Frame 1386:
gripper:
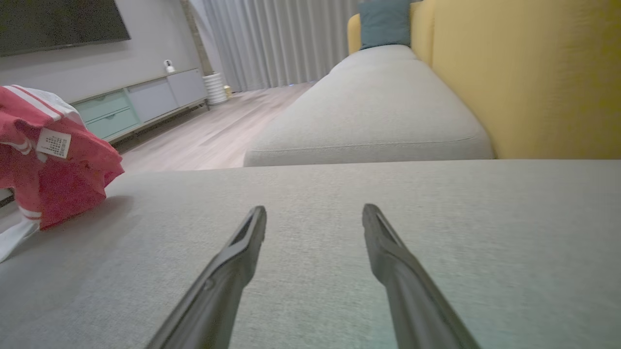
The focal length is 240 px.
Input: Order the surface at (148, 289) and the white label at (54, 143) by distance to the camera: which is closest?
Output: The surface at (148, 289)
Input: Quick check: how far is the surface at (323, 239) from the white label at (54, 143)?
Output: Approx. 31.3 cm
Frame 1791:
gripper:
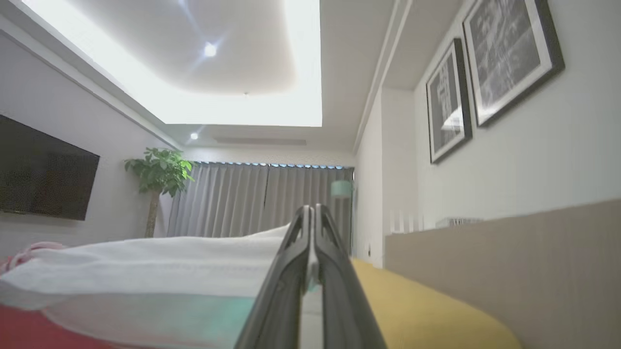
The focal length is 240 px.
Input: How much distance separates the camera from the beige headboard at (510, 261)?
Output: Approx. 54.5 cm
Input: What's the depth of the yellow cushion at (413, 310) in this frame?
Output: Approx. 52.2 cm
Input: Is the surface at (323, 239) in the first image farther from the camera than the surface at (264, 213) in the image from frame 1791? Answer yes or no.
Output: No
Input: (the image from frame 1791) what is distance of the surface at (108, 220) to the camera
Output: Approx. 278.4 cm
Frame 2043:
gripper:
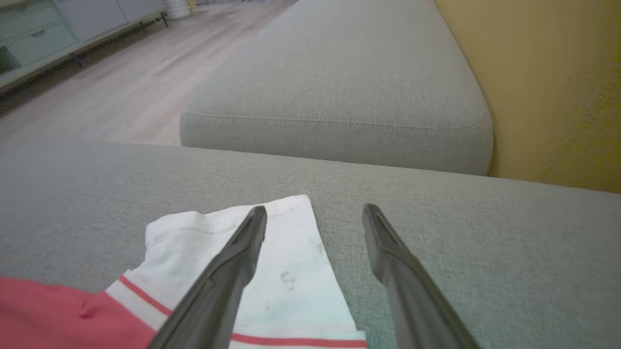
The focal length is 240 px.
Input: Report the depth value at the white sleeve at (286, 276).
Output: Approx. 15.3 cm
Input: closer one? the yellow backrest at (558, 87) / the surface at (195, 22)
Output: The yellow backrest at (558, 87)
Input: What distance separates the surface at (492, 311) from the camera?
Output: Approx. 13.2 cm
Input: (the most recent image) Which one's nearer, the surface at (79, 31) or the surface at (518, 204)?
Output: The surface at (518, 204)
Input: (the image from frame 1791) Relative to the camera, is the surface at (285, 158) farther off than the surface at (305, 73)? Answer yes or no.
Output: Yes
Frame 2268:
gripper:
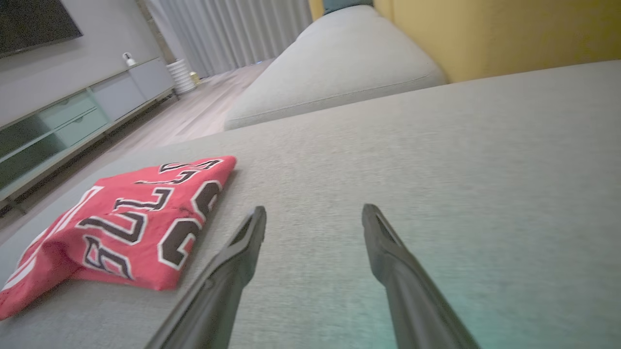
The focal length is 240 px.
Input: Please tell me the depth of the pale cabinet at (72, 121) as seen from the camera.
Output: Approx. 175.4 cm
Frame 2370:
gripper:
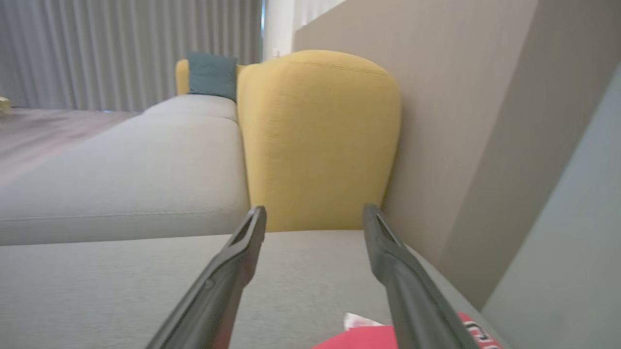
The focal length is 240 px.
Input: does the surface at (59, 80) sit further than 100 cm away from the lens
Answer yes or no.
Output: Yes
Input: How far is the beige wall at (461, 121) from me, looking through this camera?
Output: Approx. 39.5 cm
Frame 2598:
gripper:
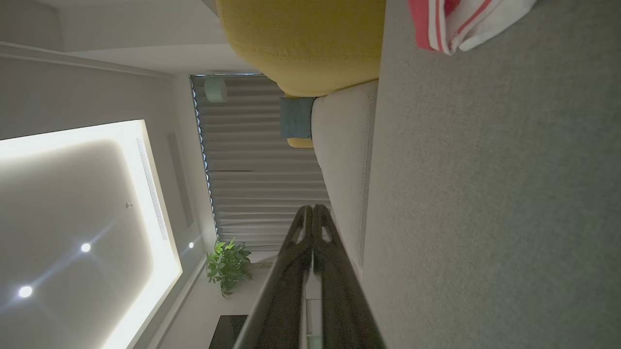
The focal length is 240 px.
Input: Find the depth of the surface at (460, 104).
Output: Approx. 16.9 cm
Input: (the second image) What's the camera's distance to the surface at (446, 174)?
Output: Approx. 141.9 cm
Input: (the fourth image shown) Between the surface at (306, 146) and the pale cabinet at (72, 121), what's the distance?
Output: Approx. 240.5 cm
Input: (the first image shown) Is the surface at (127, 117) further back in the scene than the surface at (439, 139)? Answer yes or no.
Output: Yes
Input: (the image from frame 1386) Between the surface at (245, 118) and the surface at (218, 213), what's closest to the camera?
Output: The surface at (218, 213)
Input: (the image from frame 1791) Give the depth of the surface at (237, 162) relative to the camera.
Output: Approx. 402.0 cm
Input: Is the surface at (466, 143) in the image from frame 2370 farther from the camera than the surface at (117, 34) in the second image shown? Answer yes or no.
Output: No
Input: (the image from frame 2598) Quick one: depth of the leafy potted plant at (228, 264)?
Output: Approx. 349.1 cm
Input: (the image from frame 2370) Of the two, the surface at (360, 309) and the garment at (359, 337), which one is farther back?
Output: The surface at (360, 309)
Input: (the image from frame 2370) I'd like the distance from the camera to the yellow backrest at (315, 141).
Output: Approx. 45.3 cm
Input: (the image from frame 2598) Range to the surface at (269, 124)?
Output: Approx. 365.0 cm
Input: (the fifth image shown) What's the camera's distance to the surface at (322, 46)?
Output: Approx. 102.2 cm
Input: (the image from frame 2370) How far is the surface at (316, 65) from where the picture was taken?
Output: Approx. 42.3 cm
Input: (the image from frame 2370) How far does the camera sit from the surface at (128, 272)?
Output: Approx. 29.0 cm
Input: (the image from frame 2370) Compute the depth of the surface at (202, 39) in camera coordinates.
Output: Approx. 291.5 cm
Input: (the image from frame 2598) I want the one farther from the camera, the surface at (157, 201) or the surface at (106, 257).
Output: The surface at (157, 201)
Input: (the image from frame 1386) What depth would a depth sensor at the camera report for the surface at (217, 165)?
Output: Approx. 142.2 cm
